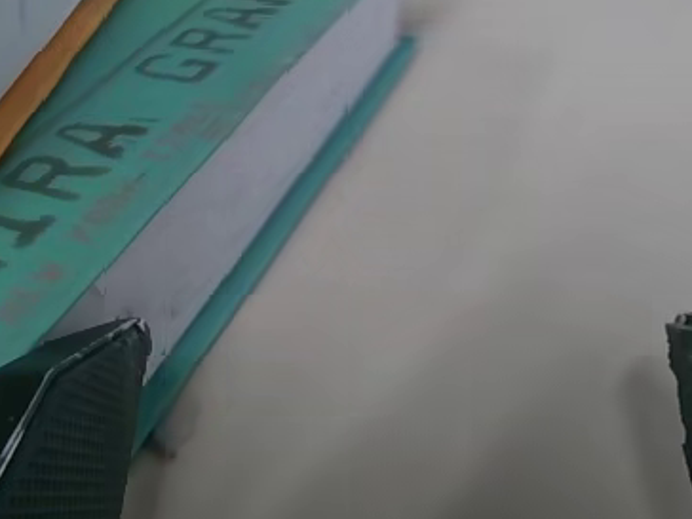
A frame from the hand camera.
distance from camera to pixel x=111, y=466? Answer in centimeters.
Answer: 8.3
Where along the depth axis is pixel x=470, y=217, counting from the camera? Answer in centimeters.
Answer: 14.0
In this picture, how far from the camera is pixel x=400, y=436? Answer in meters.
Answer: 0.107
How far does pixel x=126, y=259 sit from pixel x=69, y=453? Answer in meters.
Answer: 0.034
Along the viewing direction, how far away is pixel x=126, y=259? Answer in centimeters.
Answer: 10.1
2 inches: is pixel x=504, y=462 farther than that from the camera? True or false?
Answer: True.
